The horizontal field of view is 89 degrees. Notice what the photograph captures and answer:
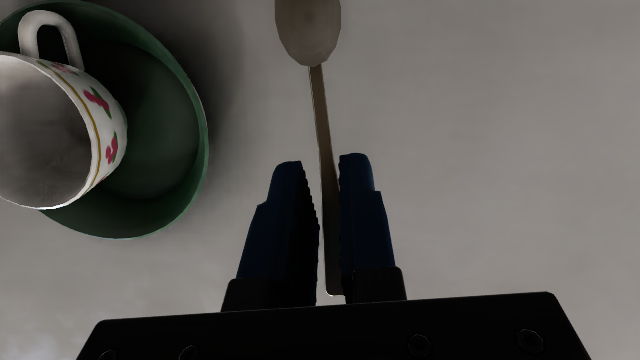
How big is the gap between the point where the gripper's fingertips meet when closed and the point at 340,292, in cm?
4.3

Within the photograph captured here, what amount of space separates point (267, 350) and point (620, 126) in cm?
26.5

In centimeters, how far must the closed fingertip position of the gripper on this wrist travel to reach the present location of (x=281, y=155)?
11.2

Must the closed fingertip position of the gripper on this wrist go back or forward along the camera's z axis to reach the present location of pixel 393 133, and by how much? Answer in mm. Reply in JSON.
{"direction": "forward", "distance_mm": 94}

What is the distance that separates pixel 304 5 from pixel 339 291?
0.12 m

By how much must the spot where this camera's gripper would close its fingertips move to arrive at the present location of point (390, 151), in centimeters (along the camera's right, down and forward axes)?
(4.6, -2.6, 9.9)

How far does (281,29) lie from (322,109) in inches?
1.49

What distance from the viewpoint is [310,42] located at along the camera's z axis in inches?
5.48

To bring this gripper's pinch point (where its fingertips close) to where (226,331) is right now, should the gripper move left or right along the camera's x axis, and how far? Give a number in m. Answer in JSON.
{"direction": "left", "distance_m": 0.022}

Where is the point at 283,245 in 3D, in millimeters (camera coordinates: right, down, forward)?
(-10, 18, 90)

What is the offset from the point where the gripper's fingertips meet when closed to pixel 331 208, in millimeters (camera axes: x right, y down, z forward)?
(1, 6, 8)

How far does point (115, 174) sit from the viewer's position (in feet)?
0.81

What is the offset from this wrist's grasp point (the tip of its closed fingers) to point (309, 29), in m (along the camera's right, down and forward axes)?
(-0.008, -0.070, 0.009)

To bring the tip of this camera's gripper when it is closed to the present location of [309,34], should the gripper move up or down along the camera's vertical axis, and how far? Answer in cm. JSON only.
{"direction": "up", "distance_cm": 6.8}

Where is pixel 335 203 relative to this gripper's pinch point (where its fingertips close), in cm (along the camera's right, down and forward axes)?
(0.3, 0.4, 0.7)

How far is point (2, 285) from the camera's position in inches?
11.64

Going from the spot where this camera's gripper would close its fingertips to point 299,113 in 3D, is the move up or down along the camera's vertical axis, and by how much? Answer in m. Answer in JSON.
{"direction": "up", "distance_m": 0.052}

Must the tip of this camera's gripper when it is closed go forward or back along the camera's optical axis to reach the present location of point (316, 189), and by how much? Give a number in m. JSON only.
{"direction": "forward", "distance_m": 0.112}

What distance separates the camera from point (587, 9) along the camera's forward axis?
0.635 feet

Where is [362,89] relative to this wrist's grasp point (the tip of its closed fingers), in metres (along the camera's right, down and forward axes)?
(0.025, -0.066, 0.086)
